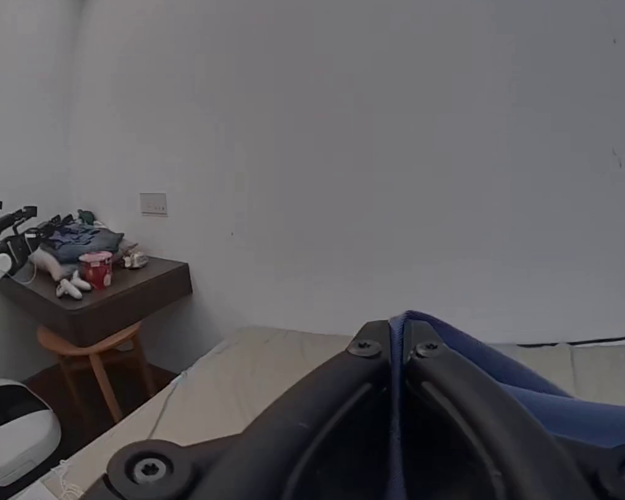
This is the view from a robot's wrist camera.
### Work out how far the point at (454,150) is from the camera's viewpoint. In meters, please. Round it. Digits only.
0.96

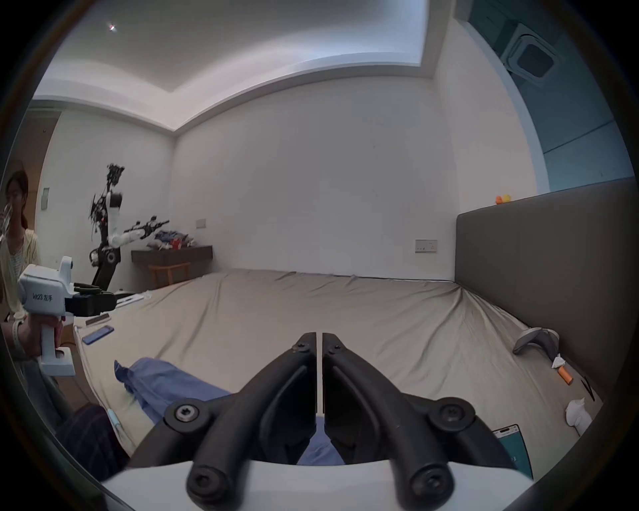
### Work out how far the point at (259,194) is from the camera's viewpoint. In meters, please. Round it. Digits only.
1.56

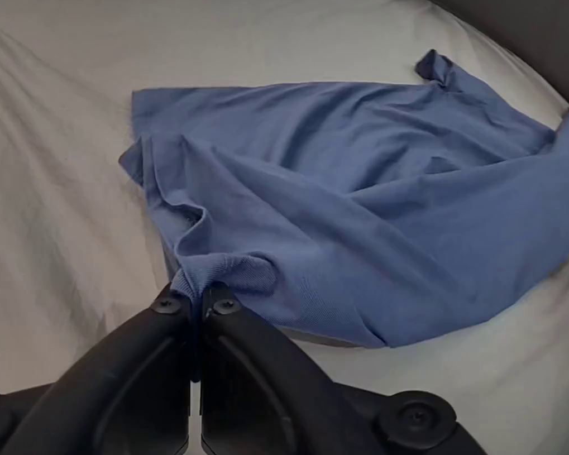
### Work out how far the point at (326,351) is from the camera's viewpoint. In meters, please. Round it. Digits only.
0.22

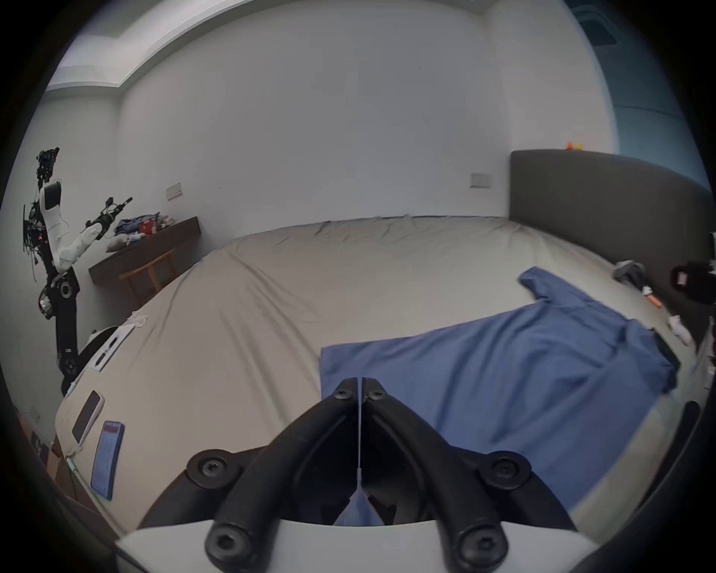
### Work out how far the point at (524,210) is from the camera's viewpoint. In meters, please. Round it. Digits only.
1.04

